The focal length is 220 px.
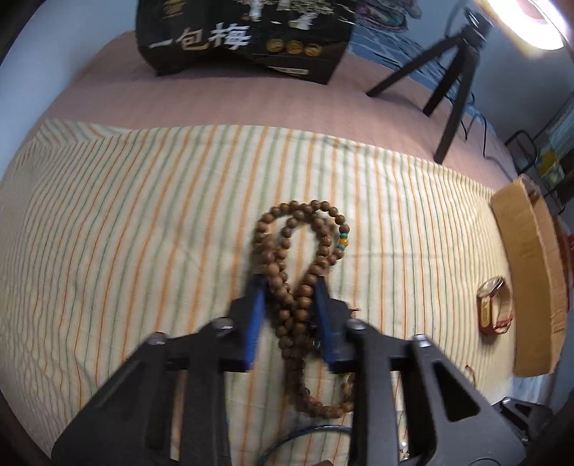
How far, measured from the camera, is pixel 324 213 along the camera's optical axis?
143 mm

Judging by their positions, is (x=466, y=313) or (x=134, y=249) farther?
(x=466, y=313)

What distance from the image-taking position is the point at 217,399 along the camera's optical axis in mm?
43

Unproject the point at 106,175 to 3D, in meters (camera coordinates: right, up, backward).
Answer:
(-0.136, 0.038, -0.121)

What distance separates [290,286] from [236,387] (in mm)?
64

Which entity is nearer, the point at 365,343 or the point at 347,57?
the point at 365,343

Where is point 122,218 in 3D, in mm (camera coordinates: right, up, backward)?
(-106, 5, -113)

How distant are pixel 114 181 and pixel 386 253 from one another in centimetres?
20.0

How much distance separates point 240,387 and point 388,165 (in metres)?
0.198

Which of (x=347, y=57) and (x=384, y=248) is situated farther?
(x=347, y=57)

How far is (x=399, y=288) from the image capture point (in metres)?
0.132

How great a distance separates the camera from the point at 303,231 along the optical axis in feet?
0.446

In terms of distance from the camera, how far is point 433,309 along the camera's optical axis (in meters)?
0.130

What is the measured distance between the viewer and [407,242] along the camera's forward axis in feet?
0.485

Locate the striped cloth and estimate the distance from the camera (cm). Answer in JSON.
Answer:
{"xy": [143, 214], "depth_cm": 11.8}

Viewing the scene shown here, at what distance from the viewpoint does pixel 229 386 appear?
0.091 m

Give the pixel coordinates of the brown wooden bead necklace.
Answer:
[305, 233]

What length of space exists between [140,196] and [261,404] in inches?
5.74

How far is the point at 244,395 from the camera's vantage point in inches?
3.57
